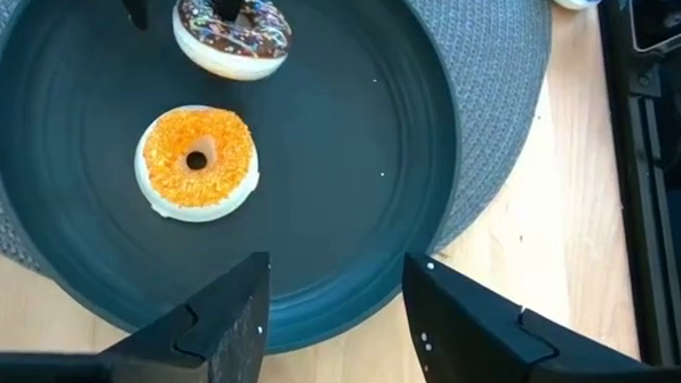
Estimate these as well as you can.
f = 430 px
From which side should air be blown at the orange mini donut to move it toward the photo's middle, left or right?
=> left
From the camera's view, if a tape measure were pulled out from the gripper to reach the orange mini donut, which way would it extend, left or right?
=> left
